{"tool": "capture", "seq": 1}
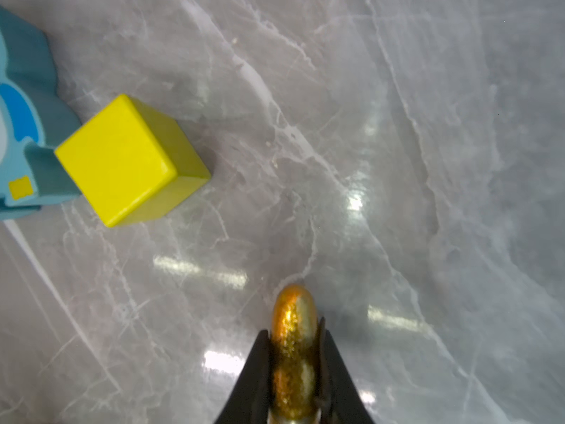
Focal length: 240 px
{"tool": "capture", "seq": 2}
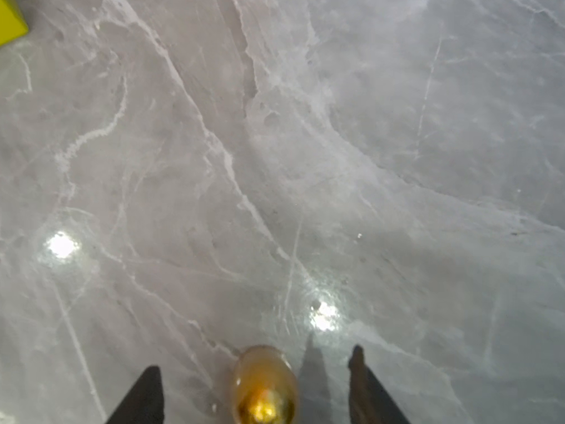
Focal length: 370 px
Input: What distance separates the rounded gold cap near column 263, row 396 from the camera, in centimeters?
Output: ~9.1 cm
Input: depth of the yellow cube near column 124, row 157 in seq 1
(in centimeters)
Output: ~7.9 cm
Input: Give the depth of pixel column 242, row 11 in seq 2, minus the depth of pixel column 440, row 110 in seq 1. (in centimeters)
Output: 6.1 cm
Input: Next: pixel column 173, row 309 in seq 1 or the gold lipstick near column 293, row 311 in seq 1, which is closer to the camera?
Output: The gold lipstick near column 293, row 311 in seq 1
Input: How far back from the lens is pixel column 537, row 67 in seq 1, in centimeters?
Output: ~8.9 cm
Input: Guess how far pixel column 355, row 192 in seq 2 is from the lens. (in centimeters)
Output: ~14.1 cm
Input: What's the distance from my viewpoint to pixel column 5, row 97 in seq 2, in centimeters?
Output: ~13.9 cm
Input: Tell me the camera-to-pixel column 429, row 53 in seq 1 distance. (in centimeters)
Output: ~9.3 cm
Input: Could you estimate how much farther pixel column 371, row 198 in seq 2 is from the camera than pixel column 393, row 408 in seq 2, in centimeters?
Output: ~5.7 cm
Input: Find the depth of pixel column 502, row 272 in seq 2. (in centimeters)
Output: ~13.9 cm
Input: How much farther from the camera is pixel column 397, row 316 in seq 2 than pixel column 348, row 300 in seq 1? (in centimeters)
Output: 2.9 cm
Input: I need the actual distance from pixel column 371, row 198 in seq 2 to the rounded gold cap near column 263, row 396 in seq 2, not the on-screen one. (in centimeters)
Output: ~7.7 cm
